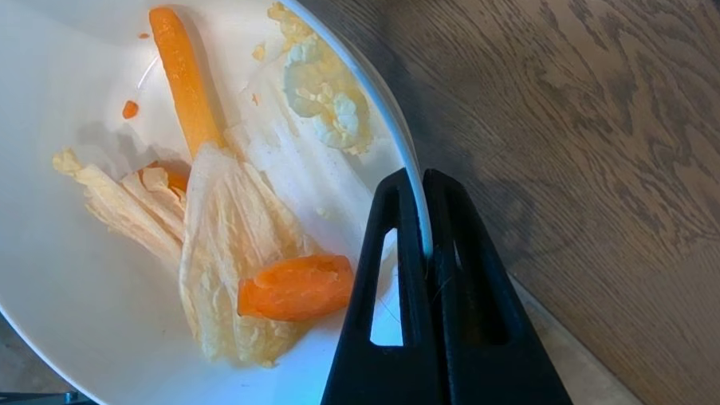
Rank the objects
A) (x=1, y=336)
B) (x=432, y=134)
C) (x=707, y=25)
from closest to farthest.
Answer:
(x=707, y=25) < (x=432, y=134) < (x=1, y=336)

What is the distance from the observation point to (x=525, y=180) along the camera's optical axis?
0.733 meters

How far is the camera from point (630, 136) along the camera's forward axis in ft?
2.181

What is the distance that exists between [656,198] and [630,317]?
0.737 ft

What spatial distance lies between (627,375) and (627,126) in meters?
0.472

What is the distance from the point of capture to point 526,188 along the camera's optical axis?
0.739 m

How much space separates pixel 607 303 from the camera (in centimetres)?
80.8

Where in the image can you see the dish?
[27,115]

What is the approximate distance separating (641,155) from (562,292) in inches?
10.27

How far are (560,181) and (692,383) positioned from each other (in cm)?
46.2

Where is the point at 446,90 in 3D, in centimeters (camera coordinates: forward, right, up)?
(69.2, 11.8, 15.2)

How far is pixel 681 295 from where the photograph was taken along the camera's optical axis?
0.766 metres

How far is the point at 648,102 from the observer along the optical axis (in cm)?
63.7

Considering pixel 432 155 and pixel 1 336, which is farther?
pixel 1 336

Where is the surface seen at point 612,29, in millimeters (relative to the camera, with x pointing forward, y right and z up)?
(604, 305, 209)

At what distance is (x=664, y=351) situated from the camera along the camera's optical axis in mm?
828

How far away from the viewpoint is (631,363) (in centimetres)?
85.7

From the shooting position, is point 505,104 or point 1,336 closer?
point 505,104
